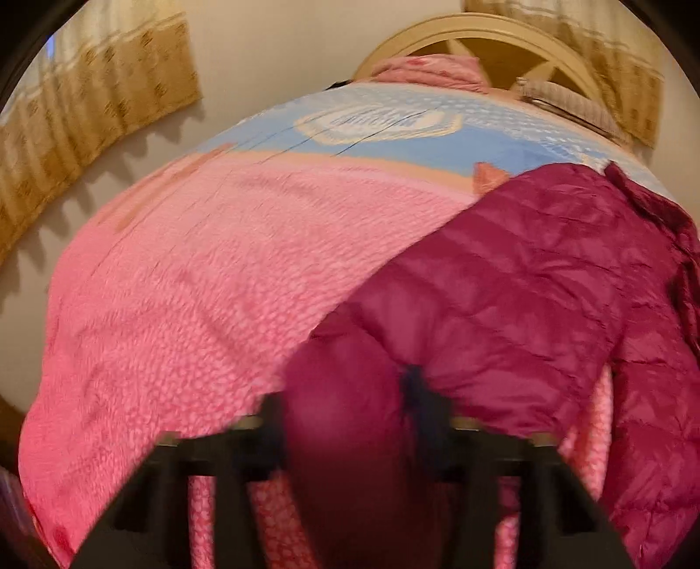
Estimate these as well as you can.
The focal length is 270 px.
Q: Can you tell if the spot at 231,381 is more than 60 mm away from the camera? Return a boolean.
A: True
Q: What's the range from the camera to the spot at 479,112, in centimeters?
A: 51.7 cm.
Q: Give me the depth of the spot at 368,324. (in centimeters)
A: 13.2 cm.
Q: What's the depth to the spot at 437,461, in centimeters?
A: 6.5 cm.
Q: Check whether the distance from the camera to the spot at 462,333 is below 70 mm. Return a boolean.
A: False
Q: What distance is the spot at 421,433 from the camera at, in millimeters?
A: 80 mm.
